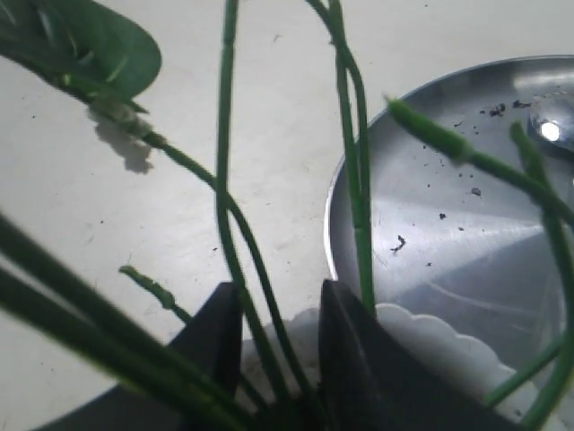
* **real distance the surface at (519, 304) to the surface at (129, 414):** 20cm
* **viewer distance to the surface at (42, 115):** 41cm
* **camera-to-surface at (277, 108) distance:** 33cm
